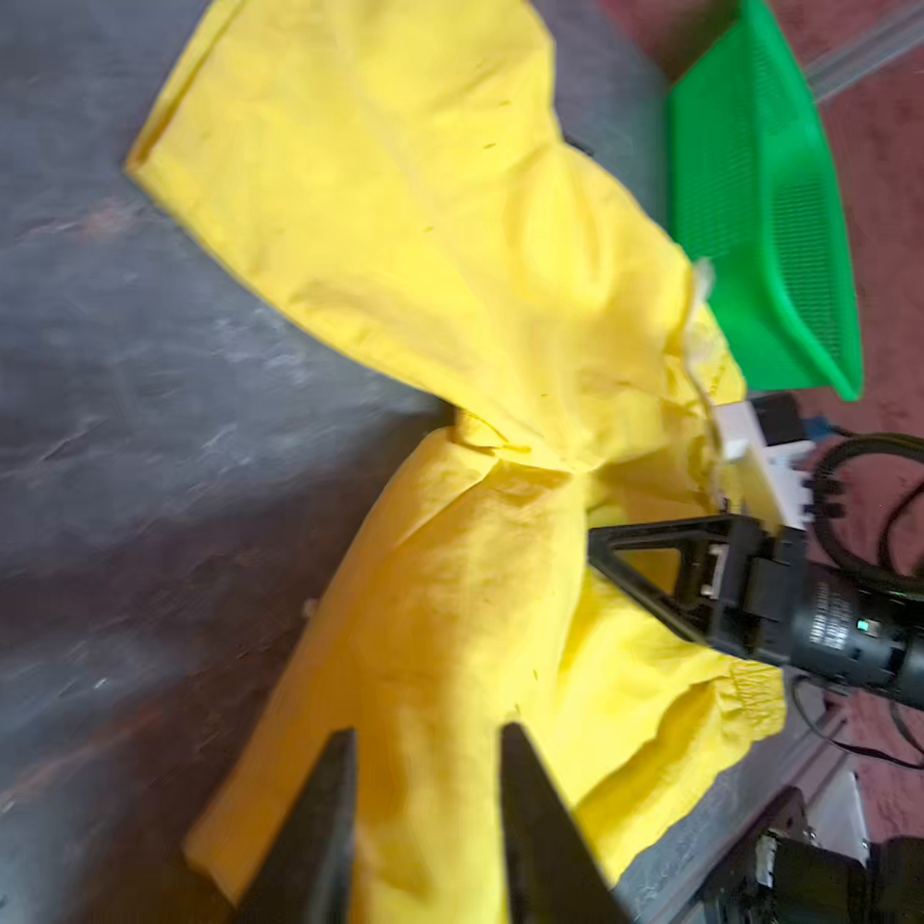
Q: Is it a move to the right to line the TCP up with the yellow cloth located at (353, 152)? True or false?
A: False.
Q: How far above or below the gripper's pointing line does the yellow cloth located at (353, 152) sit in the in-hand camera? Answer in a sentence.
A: Measured in the wrist cam image, the yellow cloth located at (353, 152)'s vertical distance from the end effector's aim line is 10.0cm up.
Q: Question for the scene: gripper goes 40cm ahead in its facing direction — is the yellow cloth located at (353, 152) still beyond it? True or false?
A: False.
